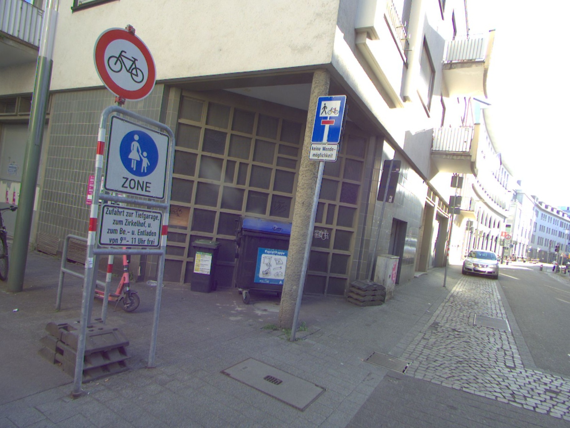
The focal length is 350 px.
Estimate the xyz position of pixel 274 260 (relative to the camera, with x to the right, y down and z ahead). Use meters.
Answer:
(-0.18, 0.78, 6.14)

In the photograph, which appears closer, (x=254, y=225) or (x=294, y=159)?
(x=254, y=225)

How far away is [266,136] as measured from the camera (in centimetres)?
728

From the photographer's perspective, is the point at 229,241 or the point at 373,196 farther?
the point at 373,196

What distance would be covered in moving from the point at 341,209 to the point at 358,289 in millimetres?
1679

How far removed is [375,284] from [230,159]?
3.91m

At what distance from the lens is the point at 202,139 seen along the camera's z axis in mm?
6901

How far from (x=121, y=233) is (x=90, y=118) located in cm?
604

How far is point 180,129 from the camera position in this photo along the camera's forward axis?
6803 mm

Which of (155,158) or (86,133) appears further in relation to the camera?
(86,133)

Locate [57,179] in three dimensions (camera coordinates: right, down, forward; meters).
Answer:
(-5.19, -0.75, 8.22)

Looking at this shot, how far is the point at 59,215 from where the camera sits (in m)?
8.13

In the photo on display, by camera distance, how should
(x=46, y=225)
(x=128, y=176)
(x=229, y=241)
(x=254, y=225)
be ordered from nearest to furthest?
(x=128, y=176) → (x=254, y=225) → (x=229, y=241) → (x=46, y=225)

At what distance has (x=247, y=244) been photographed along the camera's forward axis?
6.04 metres

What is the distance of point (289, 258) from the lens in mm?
6186

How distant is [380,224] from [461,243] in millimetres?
29129

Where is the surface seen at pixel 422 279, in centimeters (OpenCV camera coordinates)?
(528, 242, 1325)

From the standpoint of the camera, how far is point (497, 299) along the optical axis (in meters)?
10.9

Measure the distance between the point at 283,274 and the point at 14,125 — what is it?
943 cm

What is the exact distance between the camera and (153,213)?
316 centimetres

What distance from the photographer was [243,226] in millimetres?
5997

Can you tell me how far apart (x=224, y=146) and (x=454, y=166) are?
32.2ft

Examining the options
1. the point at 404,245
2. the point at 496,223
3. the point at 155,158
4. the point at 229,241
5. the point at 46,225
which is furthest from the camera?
the point at 496,223
